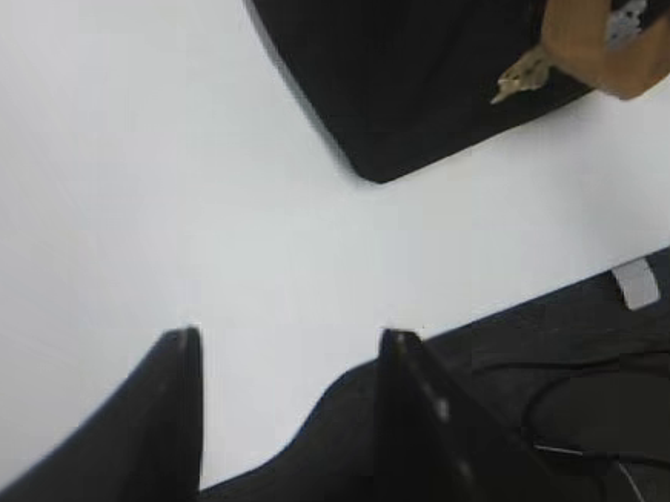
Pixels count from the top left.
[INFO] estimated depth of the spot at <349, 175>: 0.404 meters
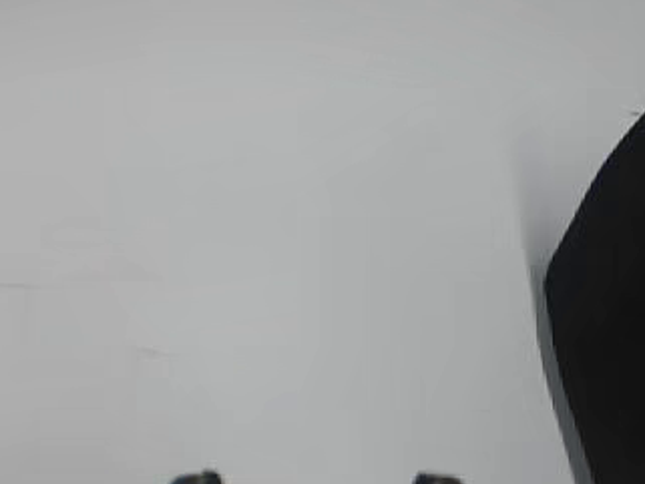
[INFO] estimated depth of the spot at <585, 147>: 0.598 meters
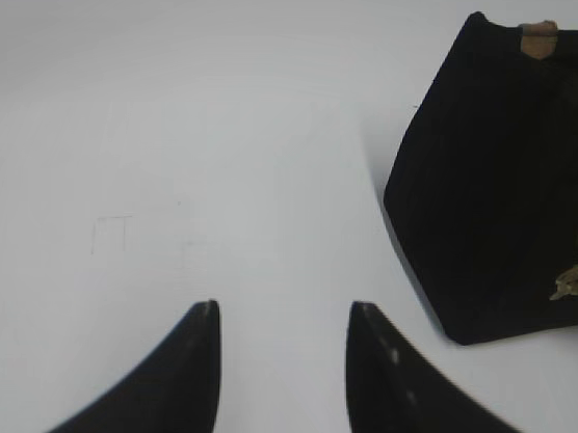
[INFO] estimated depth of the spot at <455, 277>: 0.388 meters
